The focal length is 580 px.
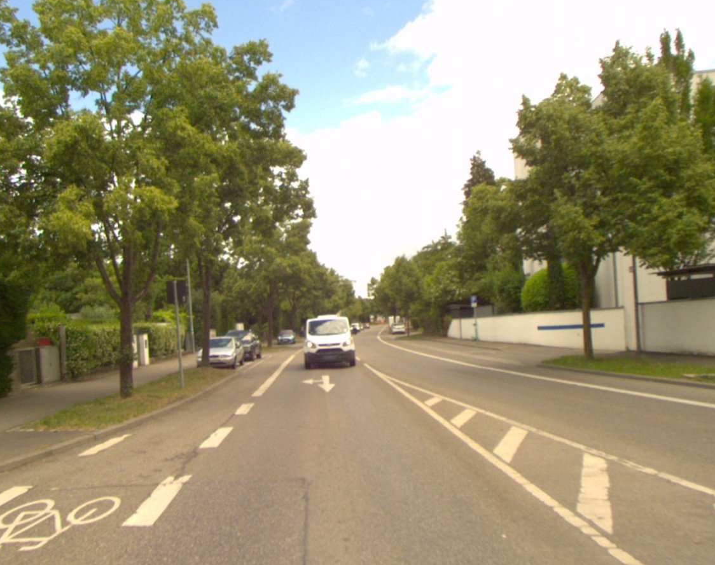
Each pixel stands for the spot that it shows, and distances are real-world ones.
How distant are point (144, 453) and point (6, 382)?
8020 mm

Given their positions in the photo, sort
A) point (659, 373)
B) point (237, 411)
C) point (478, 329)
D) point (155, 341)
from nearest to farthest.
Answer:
point (237, 411), point (659, 373), point (155, 341), point (478, 329)

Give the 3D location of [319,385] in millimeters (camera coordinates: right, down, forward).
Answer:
(-1158, 2933, 16034)

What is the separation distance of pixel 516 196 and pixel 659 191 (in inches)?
139

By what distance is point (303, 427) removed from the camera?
30.7 ft

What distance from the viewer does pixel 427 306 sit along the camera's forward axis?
6009 cm

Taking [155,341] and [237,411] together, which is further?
[155,341]

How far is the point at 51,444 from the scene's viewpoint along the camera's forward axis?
822 centimetres

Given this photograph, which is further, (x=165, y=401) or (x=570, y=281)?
(x=570, y=281)

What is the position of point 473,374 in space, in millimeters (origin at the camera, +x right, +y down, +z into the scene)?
(3403, 2849, 17721)

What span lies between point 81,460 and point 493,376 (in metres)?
12.2

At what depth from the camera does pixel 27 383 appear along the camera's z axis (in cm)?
1549

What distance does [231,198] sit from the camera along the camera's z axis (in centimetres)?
1401

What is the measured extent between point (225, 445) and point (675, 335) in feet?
51.5

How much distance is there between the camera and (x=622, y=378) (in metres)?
14.4

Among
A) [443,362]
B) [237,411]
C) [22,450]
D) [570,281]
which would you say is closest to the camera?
[22,450]

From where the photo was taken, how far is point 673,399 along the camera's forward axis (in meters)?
11.0

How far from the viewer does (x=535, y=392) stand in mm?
13021

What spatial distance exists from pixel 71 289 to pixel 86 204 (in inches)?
2095

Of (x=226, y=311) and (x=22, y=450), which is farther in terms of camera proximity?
(x=226, y=311)

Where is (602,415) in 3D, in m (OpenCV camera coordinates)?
(3.91, 2.19, 9.59)

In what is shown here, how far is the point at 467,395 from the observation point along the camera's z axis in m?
12.8

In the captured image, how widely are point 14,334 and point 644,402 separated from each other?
13.8 metres
